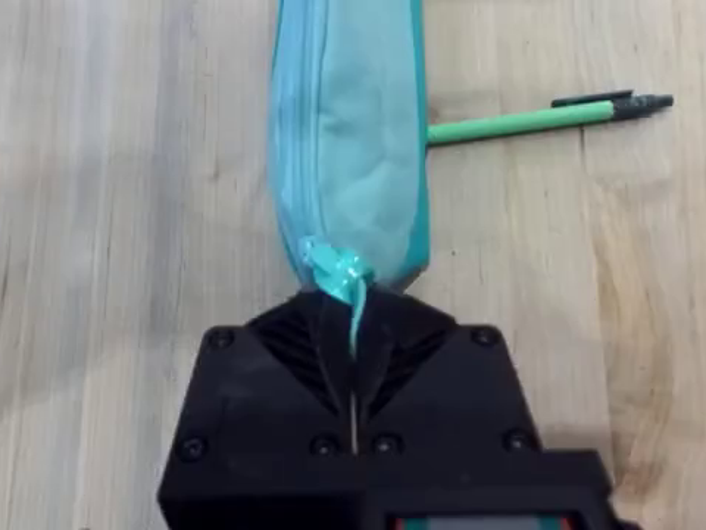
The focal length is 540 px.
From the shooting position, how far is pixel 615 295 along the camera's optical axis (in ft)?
0.947

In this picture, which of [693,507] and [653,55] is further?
[653,55]

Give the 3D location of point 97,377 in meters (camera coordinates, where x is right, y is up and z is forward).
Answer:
(-0.143, -0.063, 0.300)

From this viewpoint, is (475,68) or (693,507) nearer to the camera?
(693,507)

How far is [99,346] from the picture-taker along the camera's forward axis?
303mm

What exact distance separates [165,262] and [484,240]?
0.181 meters

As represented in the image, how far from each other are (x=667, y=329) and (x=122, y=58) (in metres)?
0.352

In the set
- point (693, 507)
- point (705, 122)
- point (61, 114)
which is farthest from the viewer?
point (61, 114)

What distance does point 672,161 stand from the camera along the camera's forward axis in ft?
0.979

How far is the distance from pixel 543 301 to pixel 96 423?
0.253m

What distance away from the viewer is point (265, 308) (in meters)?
0.301

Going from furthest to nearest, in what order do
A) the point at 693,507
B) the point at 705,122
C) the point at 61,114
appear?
the point at 61,114, the point at 705,122, the point at 693,507

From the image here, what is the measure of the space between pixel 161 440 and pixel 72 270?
111mm

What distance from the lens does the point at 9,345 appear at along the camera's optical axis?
1.007 feet

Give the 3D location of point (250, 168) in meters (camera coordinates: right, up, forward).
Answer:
(-0.060, 0.057, 0.315)

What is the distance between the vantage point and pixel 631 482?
0.273 meters

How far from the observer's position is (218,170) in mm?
316

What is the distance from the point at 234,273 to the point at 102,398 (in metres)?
0.100

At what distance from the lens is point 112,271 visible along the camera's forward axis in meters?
0.310

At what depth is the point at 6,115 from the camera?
33.1 cm

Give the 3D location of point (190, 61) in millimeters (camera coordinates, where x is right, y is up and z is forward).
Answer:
(-100, 126, 329)

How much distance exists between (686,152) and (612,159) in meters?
0.040

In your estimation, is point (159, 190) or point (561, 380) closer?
point (561, 380)
